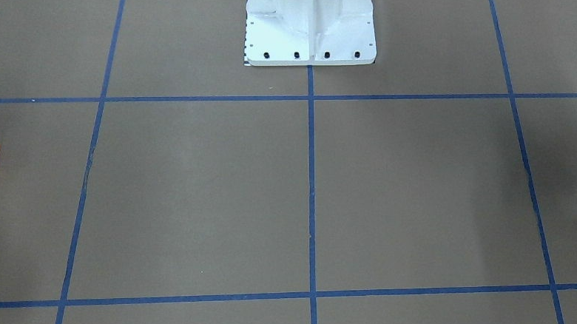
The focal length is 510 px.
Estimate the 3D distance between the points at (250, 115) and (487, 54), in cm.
50.8
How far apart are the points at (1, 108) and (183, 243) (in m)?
0.459
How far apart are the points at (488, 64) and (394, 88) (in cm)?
21.2
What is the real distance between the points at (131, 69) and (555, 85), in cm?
85.4
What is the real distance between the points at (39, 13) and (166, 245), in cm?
61.5
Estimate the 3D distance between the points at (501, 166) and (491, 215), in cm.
11.0
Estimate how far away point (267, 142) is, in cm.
95.4
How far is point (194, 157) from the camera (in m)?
0.929
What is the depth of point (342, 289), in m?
0.839
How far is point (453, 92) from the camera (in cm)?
102.1
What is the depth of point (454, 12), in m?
1.116
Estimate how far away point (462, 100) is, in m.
1.014
